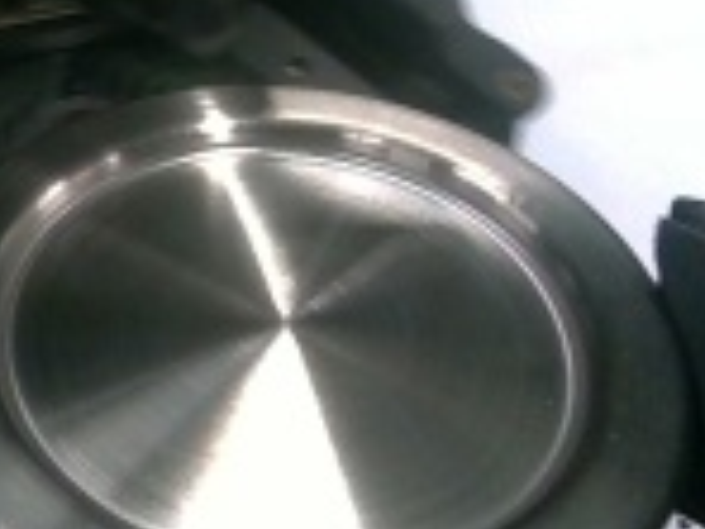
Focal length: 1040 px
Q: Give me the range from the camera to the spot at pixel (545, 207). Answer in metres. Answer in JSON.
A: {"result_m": 0.100}
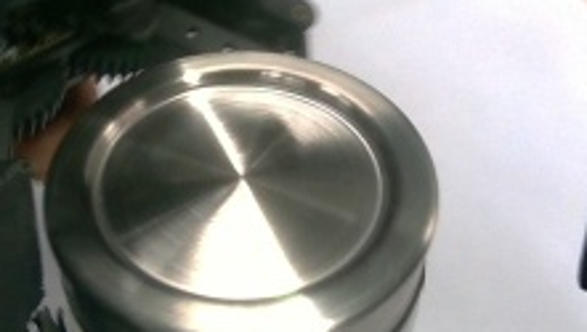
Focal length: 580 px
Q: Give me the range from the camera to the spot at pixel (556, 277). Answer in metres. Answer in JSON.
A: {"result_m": 0.295}
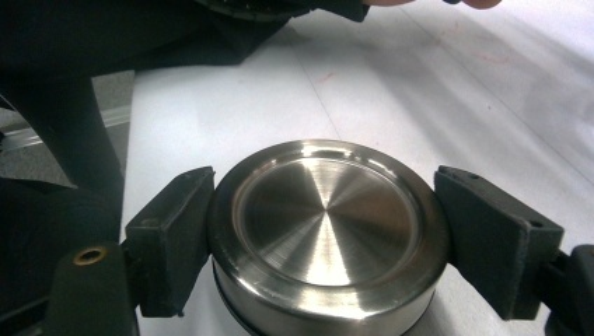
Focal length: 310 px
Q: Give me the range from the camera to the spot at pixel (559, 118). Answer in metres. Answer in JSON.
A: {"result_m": 0.155}
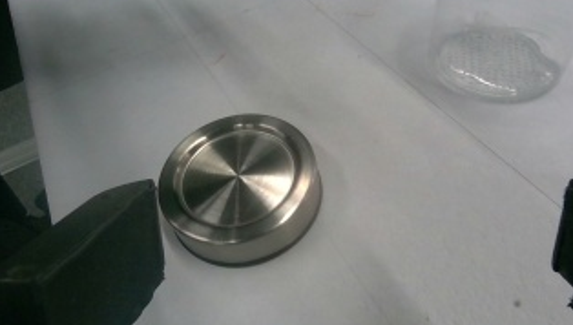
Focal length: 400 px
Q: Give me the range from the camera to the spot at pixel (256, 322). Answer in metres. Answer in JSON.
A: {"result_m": 0.157}
